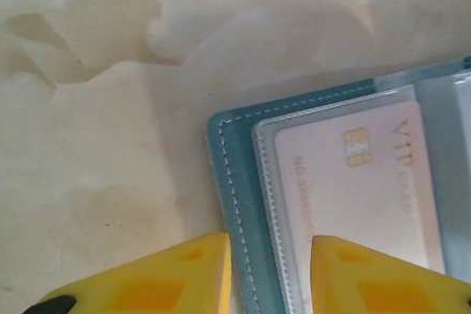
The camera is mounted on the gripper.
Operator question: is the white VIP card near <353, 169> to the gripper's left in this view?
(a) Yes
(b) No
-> b
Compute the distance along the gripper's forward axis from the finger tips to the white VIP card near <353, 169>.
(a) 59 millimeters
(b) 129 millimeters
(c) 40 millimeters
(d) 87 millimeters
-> c
